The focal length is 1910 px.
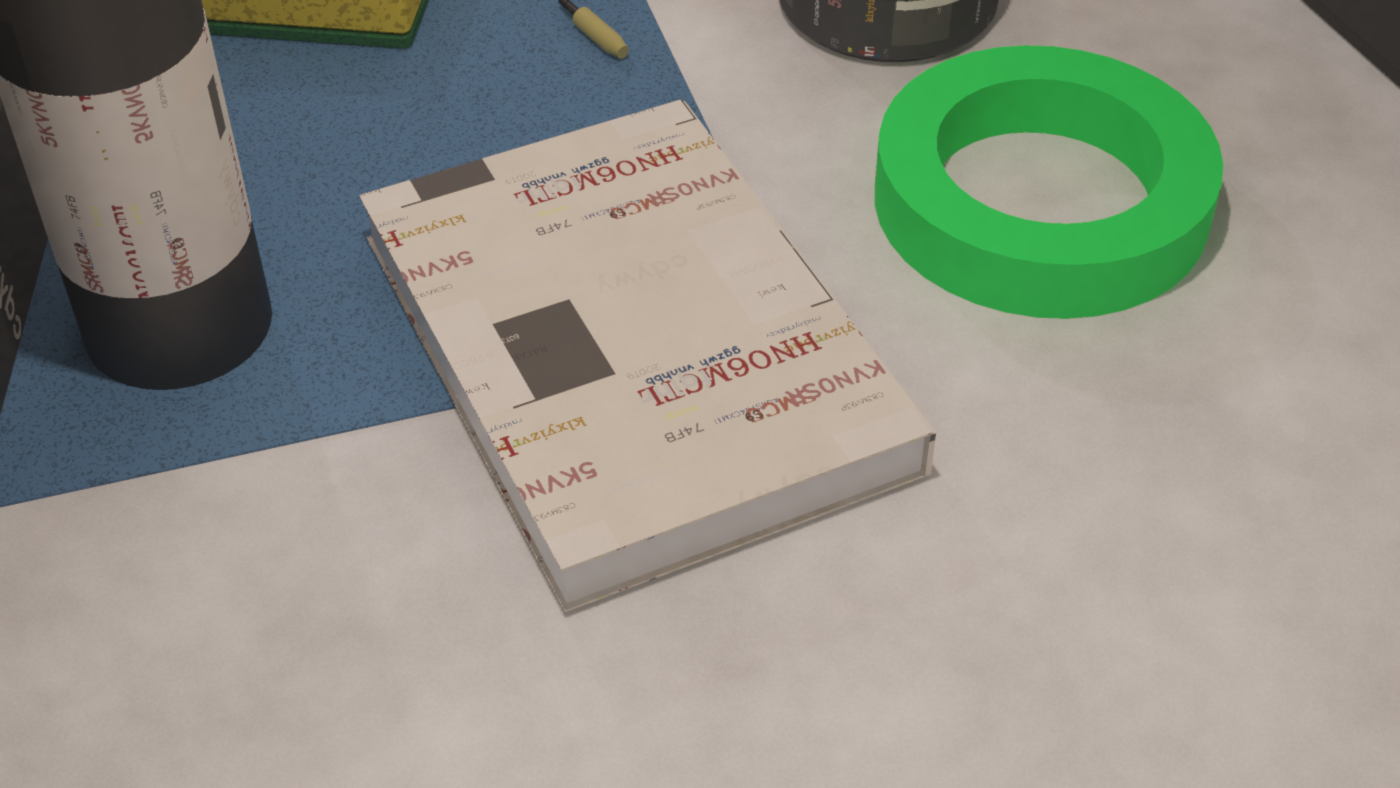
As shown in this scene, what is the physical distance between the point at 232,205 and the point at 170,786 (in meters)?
0.17

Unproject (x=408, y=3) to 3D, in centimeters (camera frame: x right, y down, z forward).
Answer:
(-10.8, -14.5, 70.7)

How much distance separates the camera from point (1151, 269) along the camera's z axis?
2.012 ft

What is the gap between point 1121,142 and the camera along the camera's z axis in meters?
0.67

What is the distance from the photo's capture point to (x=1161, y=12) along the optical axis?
0.73 meters

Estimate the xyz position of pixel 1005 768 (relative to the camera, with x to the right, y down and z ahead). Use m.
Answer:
(0.081, 0.099, 0.504)

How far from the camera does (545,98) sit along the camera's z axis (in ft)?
2.29

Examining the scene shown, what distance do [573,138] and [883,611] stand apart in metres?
0.21

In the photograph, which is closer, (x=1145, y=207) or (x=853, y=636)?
(x=853, y=636)

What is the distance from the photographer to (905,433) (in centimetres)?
55.7

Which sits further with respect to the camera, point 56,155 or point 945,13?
point 945,13

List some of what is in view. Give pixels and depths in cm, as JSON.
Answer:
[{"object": "book", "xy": [640, 350], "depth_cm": 58.1}]

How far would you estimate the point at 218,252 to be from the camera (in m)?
0.57

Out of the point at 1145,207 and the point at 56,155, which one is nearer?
the point at 56,155

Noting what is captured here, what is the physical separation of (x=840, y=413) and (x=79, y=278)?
230mm

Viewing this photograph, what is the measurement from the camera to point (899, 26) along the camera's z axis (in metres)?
0.70

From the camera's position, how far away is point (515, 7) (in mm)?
736
